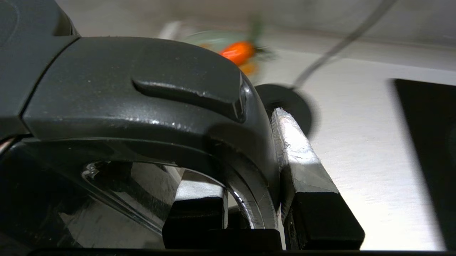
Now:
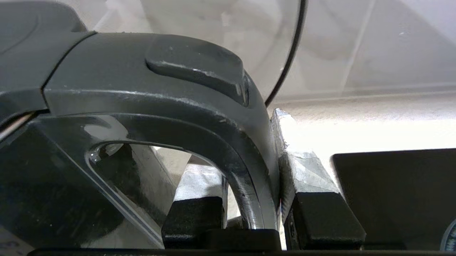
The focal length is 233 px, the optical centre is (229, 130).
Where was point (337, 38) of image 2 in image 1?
out of view
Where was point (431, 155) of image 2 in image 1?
out of view
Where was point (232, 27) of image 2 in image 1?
out of view
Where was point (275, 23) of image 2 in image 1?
out of view
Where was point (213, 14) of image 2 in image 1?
out of view
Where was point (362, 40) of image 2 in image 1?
out of view
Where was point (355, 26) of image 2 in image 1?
out of view
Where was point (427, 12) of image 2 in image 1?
out of view
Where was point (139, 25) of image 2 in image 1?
out of view
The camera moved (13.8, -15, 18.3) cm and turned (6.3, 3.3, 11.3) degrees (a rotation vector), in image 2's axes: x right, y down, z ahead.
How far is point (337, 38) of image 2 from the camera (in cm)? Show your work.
Match in image 1: out of view, so can't triangulate
Estimated depth ≈ 26.7 cm
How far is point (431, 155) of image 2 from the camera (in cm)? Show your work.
Match in image 1: out of view, so can't triangulate
Estimated depth ≈ 30.9 cm
